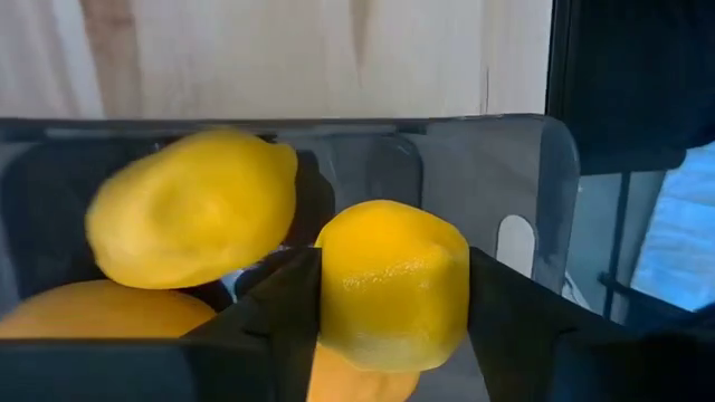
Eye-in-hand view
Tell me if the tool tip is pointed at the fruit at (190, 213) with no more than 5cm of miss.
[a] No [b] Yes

a

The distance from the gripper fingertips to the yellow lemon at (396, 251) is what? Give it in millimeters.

18mm

